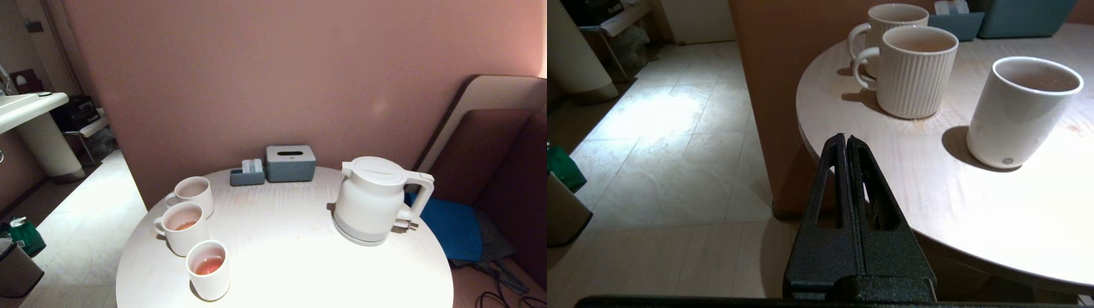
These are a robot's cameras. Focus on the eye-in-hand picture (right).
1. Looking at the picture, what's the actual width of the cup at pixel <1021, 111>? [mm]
79 millimetres
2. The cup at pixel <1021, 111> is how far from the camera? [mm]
257 millimetres
